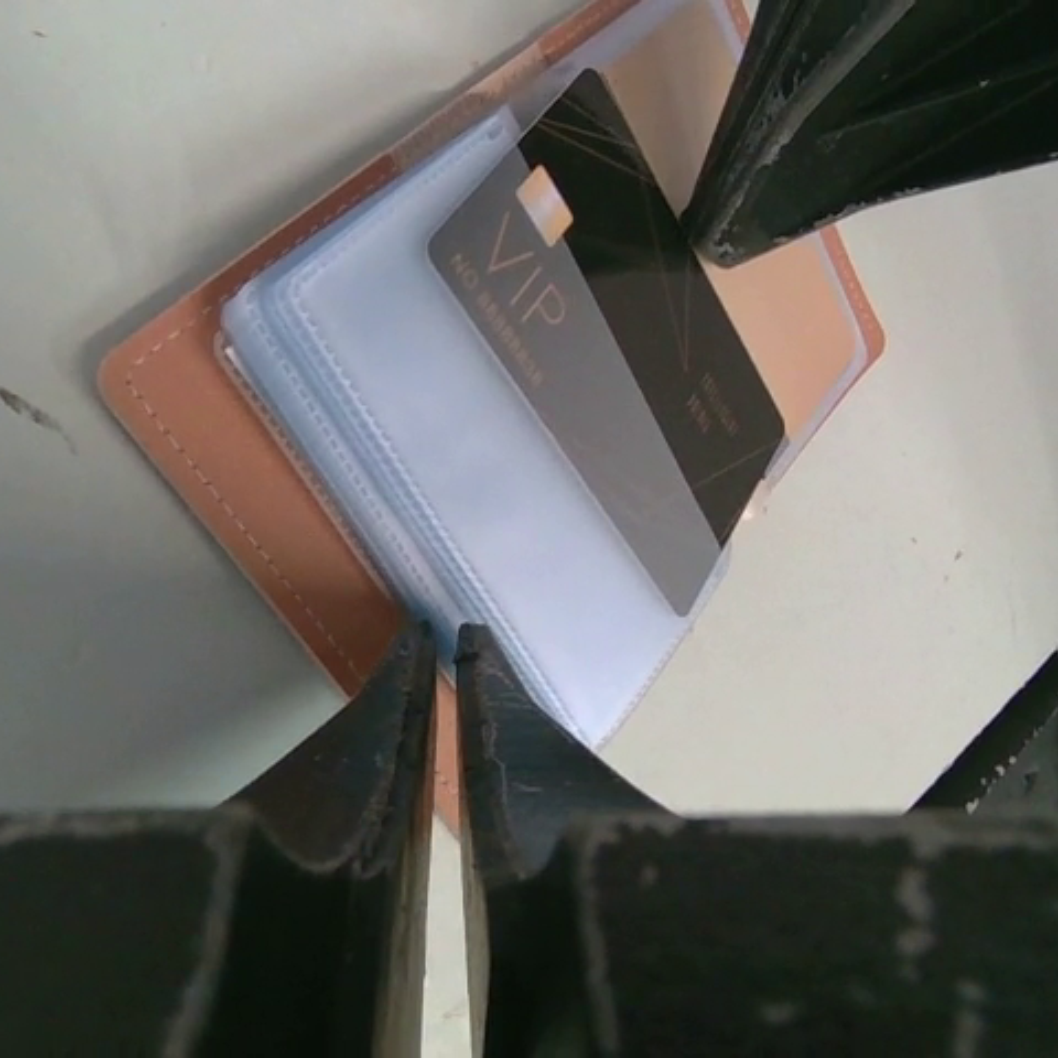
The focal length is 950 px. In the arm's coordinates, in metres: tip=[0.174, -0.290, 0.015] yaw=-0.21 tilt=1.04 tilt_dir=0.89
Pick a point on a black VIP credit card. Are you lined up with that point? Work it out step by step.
Black VIP credit card: pixel (563, 258)
Where the gripper would land, going straight down: (410, 639)
Gap right in the image ≈ 0.021 m
Gap up in the image ≈ 0.064 m
Image right, in the arm's axes = (cos(yaw), sin(yaw)) = (cos(-0.21), sin(-0.21)) = (0.978, -0.208)
Image up, in the arm's axes = (-sin(yaw), cos(yaw)) = (0.208, 0.978)
Move = gap right · image right + gap up · image up = 0.021 · (0.978, -0.208) + 0.064 · (0.208, 0.978) = (0.034, 0.058) m
Target = tip + move = (0.174, -0.290) + (0.034, 0.058) = (0.208, -0.232) m
Distance to move = √(0.034² + 0.058²) = 0.067 m
Lined up (within 0.02 m)? 0.067 ≥ 0.02, so no
